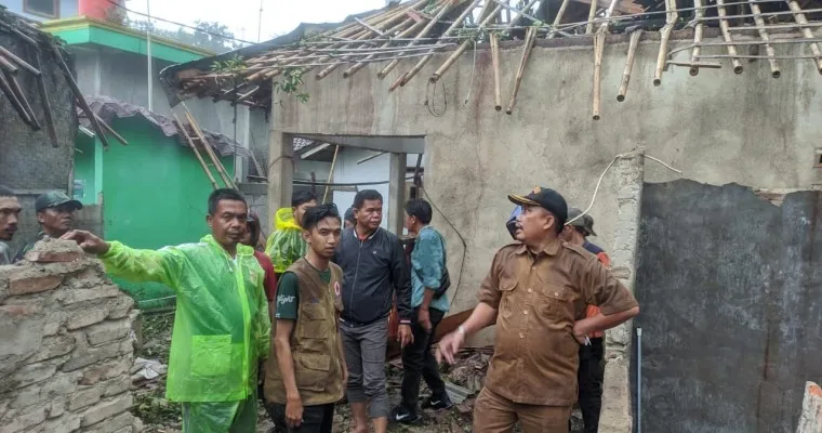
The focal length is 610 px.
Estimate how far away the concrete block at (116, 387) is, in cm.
329.7
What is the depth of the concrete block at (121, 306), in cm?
329.7
